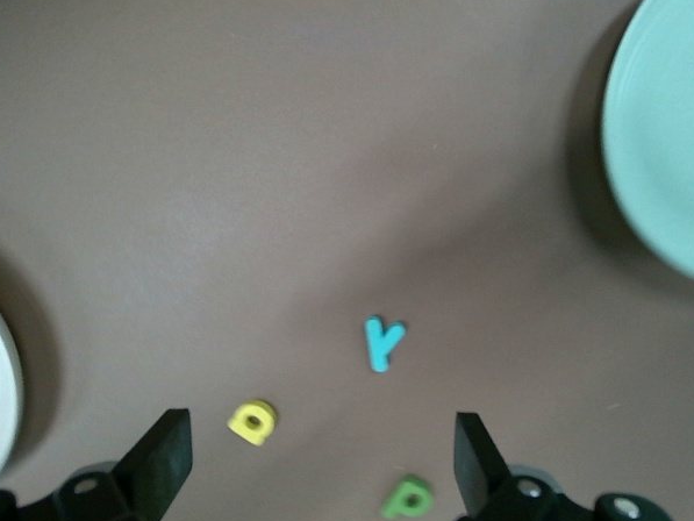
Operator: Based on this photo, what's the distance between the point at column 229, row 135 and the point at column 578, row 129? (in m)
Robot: 0.205 m.
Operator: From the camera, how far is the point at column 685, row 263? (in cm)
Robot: 24.4 cm.
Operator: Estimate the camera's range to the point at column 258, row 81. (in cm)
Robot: 26.1 cm.
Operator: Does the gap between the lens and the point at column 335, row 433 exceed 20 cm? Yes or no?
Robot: Yes.
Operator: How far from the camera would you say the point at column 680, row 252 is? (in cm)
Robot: 24.7 cm.
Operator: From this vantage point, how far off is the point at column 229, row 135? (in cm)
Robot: 26.7 cm.
